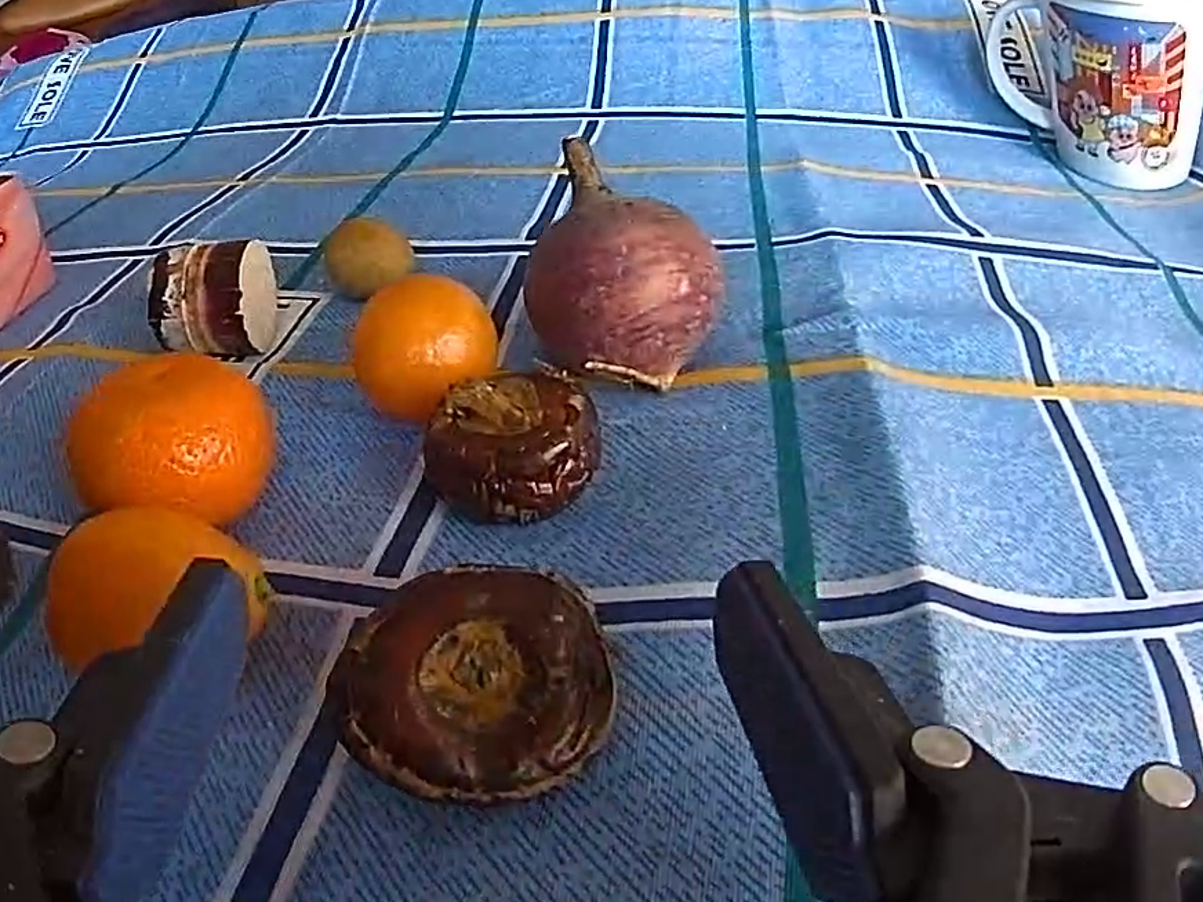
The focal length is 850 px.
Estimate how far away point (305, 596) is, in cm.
15.9
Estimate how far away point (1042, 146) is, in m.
0.348
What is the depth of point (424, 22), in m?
0.475
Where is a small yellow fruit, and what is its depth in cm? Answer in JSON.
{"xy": [370, 257], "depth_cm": 26.0}
